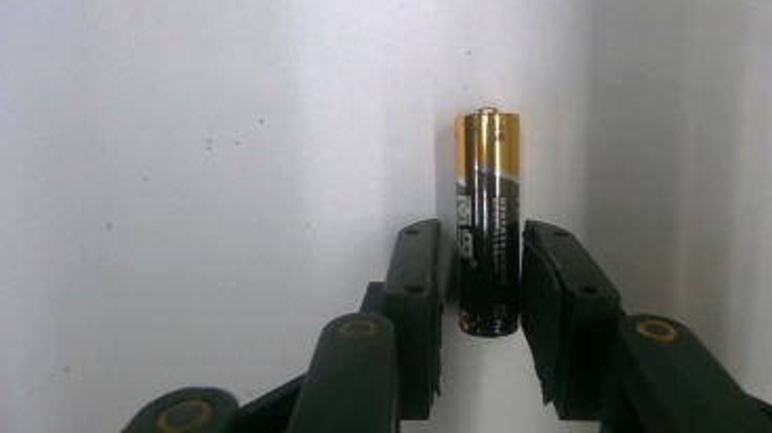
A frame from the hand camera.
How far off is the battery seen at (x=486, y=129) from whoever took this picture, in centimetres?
Approximately 9.5 centimetres
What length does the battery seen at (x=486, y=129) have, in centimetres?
Approximately 4.6 centimetres
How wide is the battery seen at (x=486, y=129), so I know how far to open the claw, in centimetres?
Approximately 1.3 centimetres
